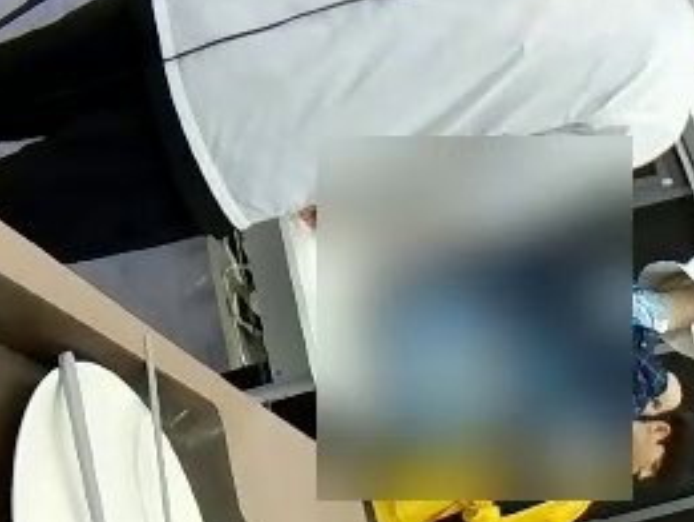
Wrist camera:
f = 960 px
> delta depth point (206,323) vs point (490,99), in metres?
by 2.539 m
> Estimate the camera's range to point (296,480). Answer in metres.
Maybe 1.020 m.
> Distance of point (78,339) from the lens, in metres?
0.518 m.
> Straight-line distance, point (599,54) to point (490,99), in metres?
Close to 0.145 m.
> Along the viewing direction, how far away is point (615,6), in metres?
That's 1.119 m.
